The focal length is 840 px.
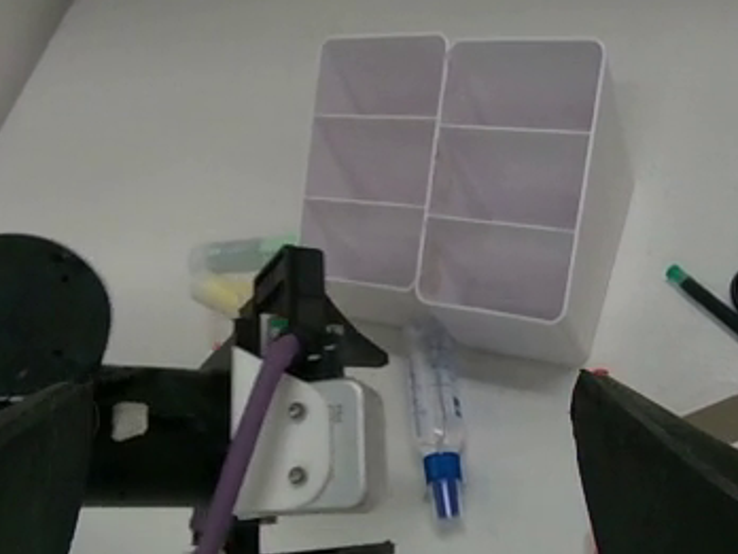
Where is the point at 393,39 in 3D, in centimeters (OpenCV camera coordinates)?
(1.5, -15.0, 53.3)

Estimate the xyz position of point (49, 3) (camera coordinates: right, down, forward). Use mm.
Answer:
(-390, -334, 1017)

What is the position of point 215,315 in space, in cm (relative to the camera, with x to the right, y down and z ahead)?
(-12.3, 3.1, 66.7)

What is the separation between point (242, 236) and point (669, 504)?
610mm

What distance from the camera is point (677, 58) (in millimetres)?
597

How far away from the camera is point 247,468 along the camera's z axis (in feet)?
0.852

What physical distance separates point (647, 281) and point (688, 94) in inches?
5.73

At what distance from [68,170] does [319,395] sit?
659mm

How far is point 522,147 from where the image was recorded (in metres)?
0.498

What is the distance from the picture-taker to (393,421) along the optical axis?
55.8 centimetres

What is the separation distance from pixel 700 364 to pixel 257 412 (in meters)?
0.326

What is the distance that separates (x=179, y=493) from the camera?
0.320m

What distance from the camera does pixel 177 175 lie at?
765 mm

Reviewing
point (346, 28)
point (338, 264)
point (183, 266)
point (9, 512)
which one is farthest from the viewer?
point (346, 28)

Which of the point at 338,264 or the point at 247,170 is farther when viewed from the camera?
the point at 247,170

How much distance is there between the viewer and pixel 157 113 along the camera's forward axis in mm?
820

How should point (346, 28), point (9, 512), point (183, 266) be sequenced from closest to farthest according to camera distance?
point (9, 512)
point (183, 266)
point (346, 28)

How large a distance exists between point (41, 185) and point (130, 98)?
12.6cm

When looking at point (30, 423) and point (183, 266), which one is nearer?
point (30, 423)

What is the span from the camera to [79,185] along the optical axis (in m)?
0.821

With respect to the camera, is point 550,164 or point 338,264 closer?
point 550,164

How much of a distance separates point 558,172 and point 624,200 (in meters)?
0.064

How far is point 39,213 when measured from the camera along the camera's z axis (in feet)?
2.715
